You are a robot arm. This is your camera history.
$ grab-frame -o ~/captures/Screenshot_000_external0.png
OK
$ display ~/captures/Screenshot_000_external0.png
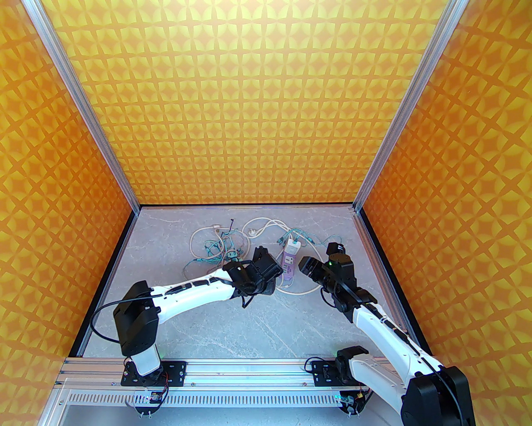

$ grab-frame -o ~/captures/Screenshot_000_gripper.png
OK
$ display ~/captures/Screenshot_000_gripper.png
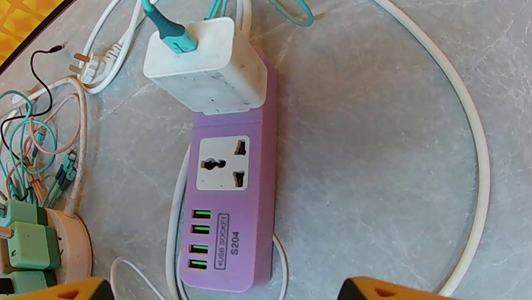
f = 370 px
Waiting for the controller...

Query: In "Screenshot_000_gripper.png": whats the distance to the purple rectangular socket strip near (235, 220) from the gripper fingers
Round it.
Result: The distance separating the purple rectangular socket strip near (235, 220) from the fingertips is 12 cm.
